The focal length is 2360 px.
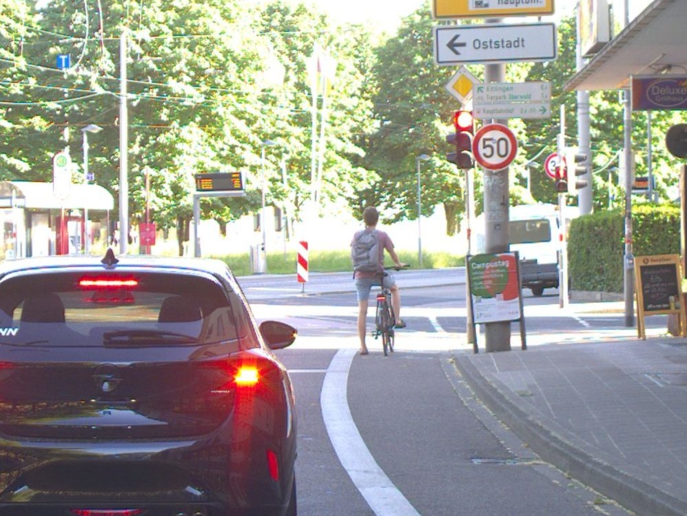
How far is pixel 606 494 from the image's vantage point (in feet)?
48.8

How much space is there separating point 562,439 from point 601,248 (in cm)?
3444

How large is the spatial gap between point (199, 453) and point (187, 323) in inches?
23.7

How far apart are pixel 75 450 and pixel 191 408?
54cm

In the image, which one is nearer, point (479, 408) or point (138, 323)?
point (138, 323)

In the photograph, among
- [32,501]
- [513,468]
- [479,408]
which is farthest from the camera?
[479,408]

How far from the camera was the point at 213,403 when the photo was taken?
9867mm

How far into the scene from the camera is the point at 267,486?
32.9ft

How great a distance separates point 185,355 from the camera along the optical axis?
32.9ft

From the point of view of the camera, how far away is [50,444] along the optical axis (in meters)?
9.83

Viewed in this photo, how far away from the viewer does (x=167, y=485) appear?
984 centimetres

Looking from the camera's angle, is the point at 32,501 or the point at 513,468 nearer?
the point at 32,501

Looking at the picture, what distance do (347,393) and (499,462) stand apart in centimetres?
623

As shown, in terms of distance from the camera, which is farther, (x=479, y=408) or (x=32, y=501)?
(x=479, y=408)

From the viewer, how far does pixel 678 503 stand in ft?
43.6

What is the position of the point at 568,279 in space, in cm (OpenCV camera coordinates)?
(543, 51, 5722)

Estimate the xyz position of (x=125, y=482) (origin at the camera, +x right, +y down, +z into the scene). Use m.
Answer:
(-0.91, 0.93, 9.83)

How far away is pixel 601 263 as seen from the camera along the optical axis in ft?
169

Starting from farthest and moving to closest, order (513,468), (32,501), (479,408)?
(479,408) → (513,468) → (32,501)

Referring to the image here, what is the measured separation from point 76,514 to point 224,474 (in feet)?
2.11

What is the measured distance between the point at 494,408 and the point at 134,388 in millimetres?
11979

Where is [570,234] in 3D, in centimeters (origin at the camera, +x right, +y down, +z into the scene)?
(547, -56, 5735)

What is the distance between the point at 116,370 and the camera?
987cm
